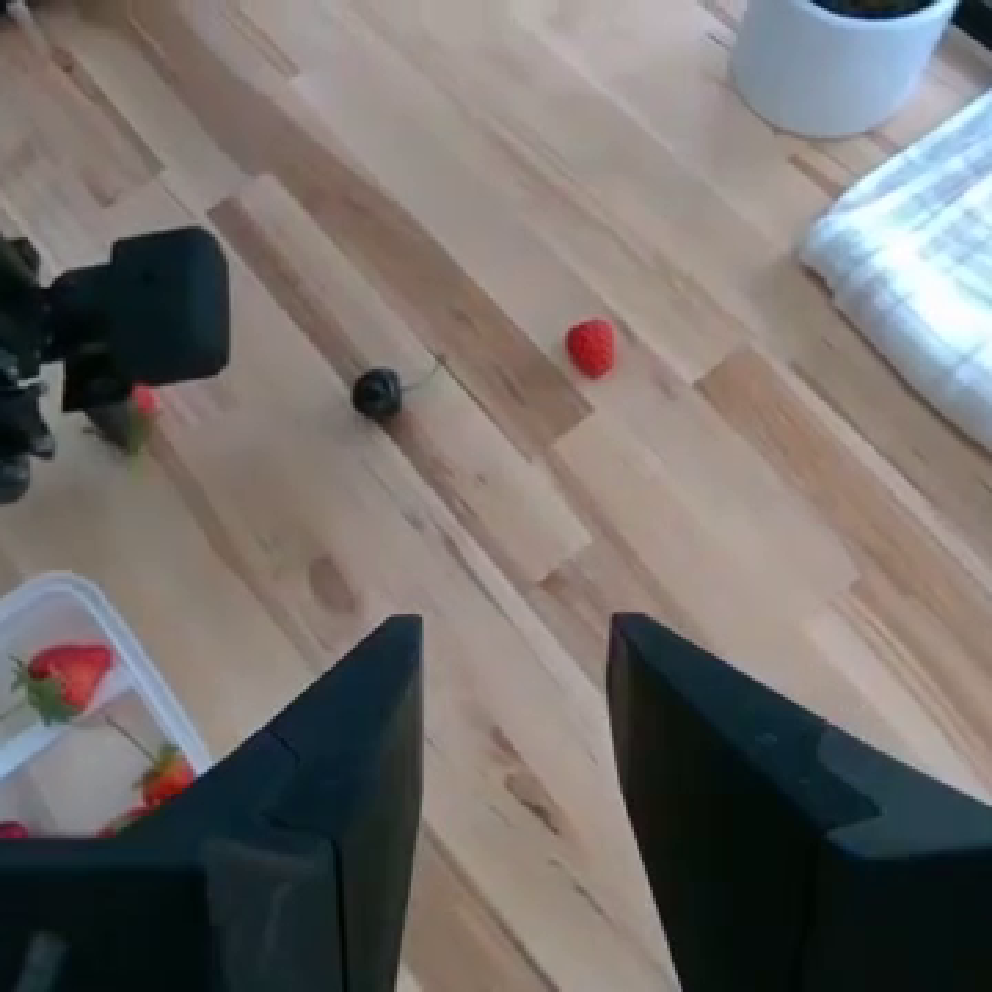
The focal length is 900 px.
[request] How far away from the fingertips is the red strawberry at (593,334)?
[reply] roughly 0.348 m
